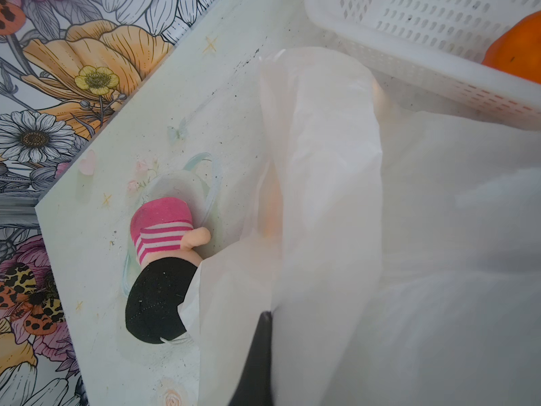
pixel (278, 36) distance from viewpoint ... 328 millimetres
pixel (179, 290) distance from viewpoint ... 277 millimetres
pixel (35, 131) distance from viewpoint ... 426 millimetres
